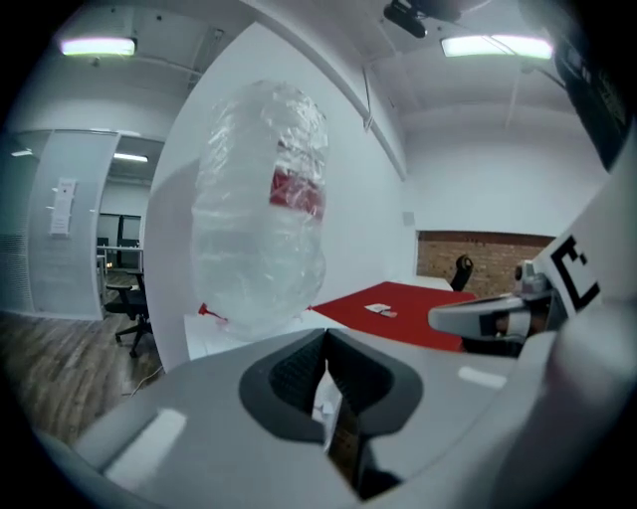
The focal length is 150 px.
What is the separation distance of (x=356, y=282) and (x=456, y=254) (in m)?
1.64

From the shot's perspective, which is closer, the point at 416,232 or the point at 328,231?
the point at 328,231

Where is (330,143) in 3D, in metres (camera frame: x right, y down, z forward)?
(0.051, -0.541, 0.630)

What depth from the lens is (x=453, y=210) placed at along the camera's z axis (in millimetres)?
1433

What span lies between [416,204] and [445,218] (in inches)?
15.85

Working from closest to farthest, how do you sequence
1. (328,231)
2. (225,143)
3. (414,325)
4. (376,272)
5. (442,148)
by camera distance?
(225,143)
(414,325)
(328,231)
(376,272)
(442,148)

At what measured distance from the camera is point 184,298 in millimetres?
282

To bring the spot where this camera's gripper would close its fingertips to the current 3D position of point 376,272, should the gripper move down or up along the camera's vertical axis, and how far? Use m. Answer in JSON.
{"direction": "down", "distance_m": 0.094}

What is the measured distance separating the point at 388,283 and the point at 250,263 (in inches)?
49.85

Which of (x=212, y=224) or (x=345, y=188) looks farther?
(x=345, y=188)

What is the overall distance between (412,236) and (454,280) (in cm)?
73.4

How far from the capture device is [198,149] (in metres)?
0.26

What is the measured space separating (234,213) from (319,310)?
0.55 metres

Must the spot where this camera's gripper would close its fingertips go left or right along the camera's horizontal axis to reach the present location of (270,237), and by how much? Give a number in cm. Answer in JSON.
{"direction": "left", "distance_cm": 7.9}

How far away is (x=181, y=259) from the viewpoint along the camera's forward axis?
27.6 centimetres

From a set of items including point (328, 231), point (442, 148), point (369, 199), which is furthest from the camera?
point (442, 148)

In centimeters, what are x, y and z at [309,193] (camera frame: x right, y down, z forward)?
(-1.8, -9.8, 22.7)

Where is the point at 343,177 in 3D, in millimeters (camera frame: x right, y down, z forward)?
(123, -407, 731)

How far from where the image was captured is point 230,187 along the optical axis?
0.592 feet

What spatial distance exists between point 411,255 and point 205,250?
2049mm

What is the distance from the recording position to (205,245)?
0.18 m

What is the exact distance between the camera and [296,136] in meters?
0.20

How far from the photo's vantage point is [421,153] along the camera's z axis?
1.57m

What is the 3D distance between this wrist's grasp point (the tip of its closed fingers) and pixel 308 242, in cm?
15.7

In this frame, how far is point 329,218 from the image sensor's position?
68.2 cm

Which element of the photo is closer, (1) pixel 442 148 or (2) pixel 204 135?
(2) pixel 204 135

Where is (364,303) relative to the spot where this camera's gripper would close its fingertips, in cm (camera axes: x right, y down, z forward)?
(22.1, 20.0, 62.8)
